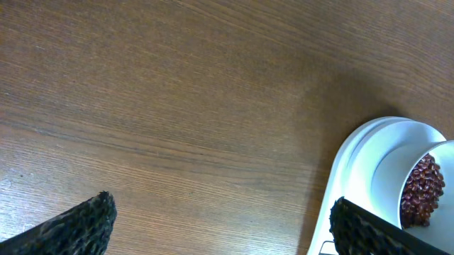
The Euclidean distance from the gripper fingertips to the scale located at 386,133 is 23.8 cm.
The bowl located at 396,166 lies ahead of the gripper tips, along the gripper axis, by 11.9 cm.
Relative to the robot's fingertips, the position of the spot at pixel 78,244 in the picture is lower.
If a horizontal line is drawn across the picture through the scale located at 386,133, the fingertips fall below it.
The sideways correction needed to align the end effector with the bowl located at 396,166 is 17.0 cm to the right.
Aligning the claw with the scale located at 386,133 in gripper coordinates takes 17.6 cm to the right and 4.4 cm down.
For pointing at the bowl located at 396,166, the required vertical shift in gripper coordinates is down.
